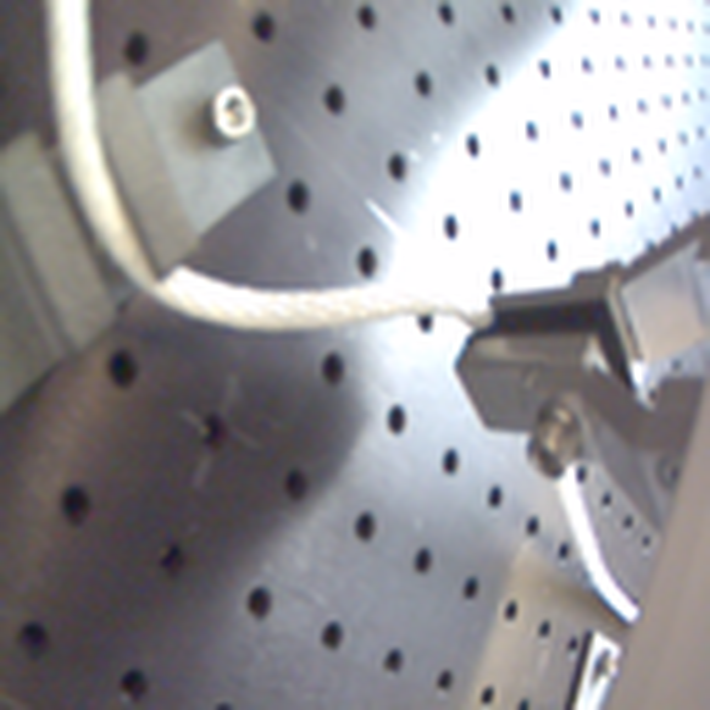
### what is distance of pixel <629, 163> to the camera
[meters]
The depth is 0.259 meters.

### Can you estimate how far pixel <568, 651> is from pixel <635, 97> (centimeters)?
20.6 centimeters

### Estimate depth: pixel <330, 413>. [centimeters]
That's 15.5 centimeters.

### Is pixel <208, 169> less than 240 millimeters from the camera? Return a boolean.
true

